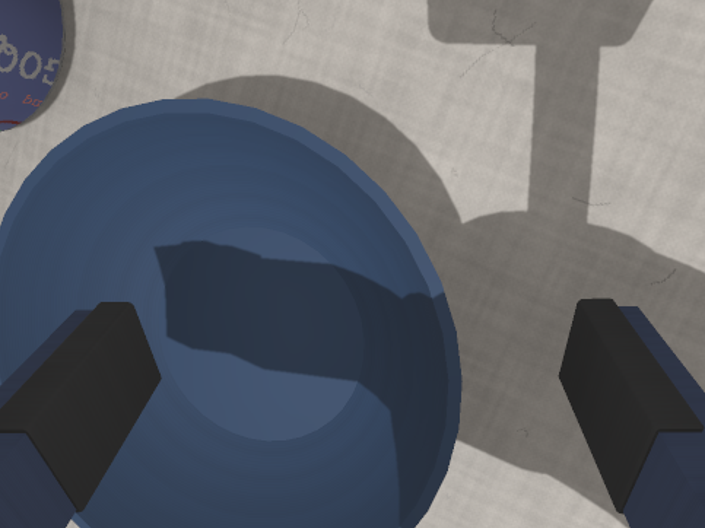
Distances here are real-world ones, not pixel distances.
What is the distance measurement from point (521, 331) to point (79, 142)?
0.12 metres

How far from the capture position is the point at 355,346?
0.451ft

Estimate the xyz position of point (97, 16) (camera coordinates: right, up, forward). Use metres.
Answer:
(-0.078, 0.075, 0.151)

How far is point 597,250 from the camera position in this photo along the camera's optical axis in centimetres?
11.9

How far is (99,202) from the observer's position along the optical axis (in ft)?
0.43

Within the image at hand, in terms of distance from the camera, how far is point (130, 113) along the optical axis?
0.366 feet

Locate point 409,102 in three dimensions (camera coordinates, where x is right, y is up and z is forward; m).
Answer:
(0.016, 0.044, 0.128)

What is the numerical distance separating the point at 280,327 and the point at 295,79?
0.240 ft

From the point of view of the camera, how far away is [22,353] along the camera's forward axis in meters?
0.14

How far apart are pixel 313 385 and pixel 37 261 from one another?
85mm

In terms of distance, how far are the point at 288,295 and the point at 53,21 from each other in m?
0.11

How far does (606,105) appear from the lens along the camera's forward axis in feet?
0.38

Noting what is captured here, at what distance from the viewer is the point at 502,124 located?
12.2cm

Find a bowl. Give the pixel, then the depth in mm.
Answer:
(244, 343), 148 mm

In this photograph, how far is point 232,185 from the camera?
0.13 m
